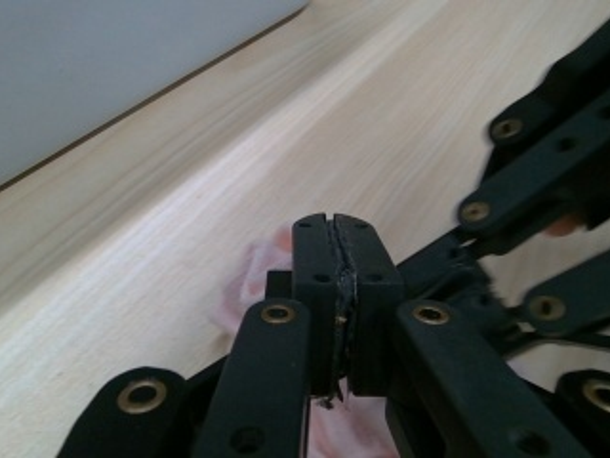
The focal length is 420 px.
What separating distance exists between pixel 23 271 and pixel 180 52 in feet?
0.361

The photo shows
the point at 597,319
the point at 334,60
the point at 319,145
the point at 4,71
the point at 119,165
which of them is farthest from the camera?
the point at 334,60

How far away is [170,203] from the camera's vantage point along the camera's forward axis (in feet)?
0.536

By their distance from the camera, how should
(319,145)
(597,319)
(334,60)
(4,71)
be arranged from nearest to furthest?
(597,319), (4,71), (319,145), (334,60)

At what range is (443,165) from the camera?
201 mm

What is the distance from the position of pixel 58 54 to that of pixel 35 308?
0.084 meters

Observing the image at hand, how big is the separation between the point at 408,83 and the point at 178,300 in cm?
17.1

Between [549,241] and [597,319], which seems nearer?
[597,319]

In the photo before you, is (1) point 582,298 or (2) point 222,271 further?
(2) point 222,271

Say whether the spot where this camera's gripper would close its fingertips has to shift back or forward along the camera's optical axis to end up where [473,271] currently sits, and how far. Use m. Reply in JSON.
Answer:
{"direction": "back", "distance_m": 0.021}

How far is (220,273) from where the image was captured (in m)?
0.152

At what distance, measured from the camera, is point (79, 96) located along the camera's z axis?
151 millimetres

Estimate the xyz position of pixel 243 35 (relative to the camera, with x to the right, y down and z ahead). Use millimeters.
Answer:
(-32, -99, 210)

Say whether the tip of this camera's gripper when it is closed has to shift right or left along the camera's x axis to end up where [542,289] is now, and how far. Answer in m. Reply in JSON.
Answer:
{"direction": "right", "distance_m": 0.042}

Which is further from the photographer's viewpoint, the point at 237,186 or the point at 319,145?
the point at 319,145

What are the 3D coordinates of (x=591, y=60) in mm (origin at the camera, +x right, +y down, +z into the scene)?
(64, -38, 94)

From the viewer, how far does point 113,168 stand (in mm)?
167

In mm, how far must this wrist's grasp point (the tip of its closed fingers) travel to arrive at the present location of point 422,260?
26

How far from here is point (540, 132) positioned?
0.336 feet

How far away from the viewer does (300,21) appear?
0.797 feet

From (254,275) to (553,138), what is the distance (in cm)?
10.3

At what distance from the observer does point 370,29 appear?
25.2 cm

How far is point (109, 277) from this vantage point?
14.3cm

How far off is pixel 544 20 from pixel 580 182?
0.265m

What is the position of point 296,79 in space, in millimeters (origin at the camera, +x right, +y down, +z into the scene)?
(-5, -78, 215)

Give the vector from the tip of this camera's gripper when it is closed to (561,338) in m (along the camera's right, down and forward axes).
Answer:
(0.045, 0.015, -0.029)
